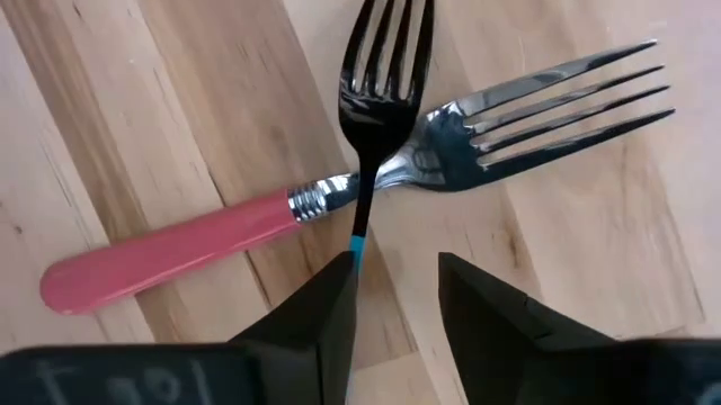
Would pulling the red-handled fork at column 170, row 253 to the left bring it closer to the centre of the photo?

no

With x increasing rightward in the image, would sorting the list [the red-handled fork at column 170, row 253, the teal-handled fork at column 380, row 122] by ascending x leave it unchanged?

yes

